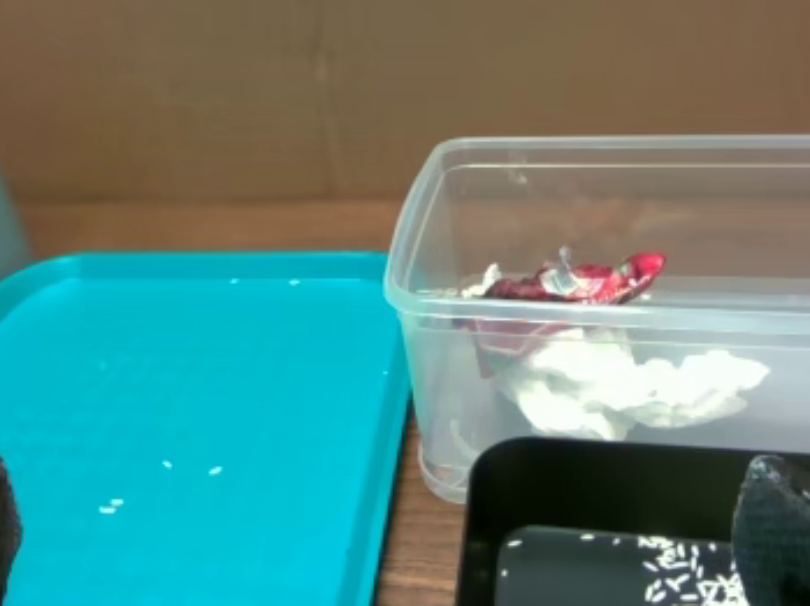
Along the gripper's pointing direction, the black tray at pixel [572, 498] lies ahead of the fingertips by 6.4 inches.
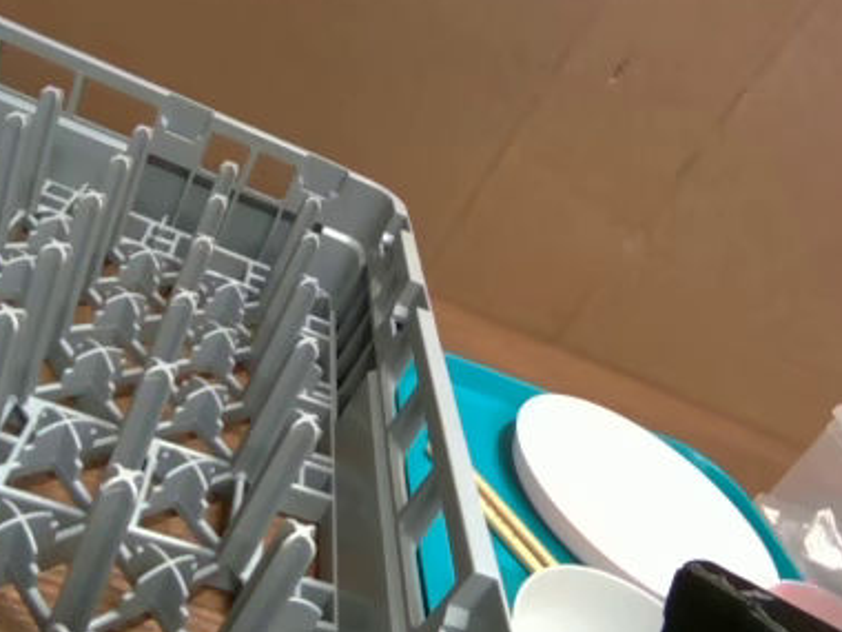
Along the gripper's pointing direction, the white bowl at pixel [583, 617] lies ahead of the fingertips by 6.5 inches.
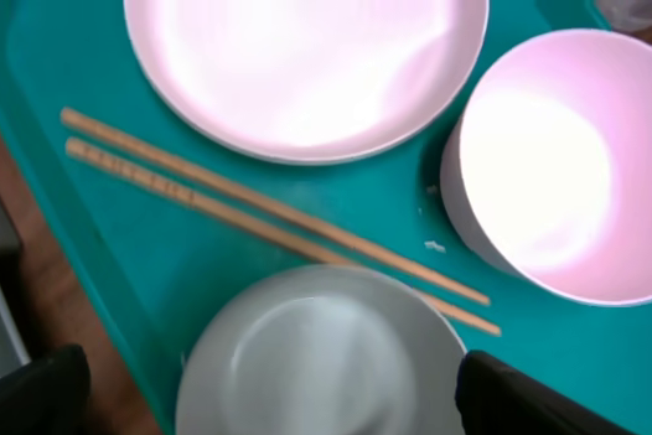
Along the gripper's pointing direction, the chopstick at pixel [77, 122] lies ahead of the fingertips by 5.6 inches.
